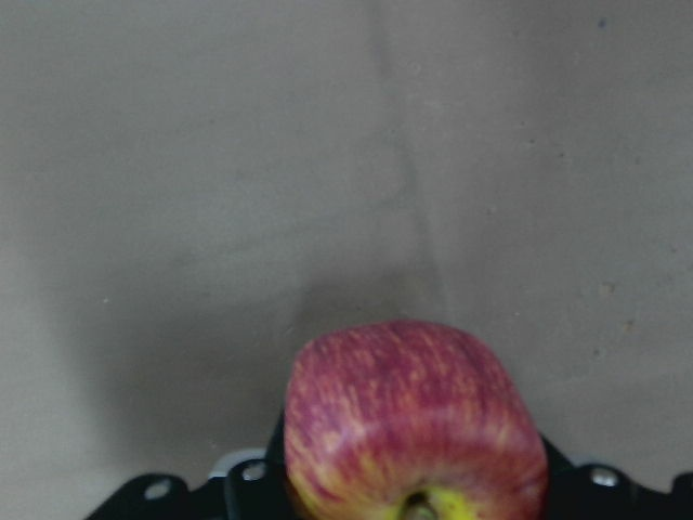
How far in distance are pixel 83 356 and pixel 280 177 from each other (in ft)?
0.308

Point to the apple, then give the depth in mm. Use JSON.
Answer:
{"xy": [416, 423], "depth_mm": 106}

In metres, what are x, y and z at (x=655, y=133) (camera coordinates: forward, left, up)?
(0.153, -0.091, 0.038)

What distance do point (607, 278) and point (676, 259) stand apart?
22 millimetres

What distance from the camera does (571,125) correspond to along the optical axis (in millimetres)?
154

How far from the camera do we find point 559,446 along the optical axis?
0.177 meters

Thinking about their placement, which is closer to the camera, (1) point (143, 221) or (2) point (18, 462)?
(1) point (143, 221)

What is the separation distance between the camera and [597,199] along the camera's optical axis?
158mm

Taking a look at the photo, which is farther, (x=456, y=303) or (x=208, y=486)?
(x=456, y=303)

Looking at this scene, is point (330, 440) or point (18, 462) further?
point (18, 462)

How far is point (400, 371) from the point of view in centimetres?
11.2

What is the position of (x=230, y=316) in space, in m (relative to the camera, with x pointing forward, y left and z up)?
(0.170, 0.042, -0.019)

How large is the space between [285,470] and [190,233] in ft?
0.282

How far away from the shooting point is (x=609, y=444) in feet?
0.577

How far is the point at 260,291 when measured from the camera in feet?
0.551

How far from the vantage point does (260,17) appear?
0.150 m

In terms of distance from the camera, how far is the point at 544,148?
15.5cm

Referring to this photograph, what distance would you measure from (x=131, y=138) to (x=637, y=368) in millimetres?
182
